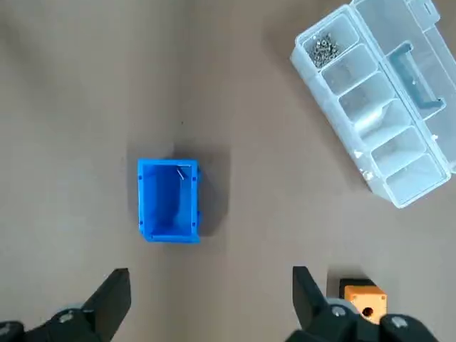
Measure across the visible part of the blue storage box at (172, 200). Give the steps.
Physical span ≈ 11.4 cm
Edges: (138, 201), (197, 200)
Span in the image = √((197 − 138)² + (201 − 200)²) = 59 px
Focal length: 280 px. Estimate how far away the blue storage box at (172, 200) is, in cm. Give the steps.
Distance = focal length × physical span / span in the image = 280 × 11.4 / 59 = 54.1 cm
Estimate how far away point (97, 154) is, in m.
0.599
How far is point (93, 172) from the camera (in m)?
0.604
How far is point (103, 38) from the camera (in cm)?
57.1
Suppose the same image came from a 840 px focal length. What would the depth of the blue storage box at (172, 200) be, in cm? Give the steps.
Distance = focal length × physical span / span in the image = 840 × 11.4 / 59 = 162.3 cm
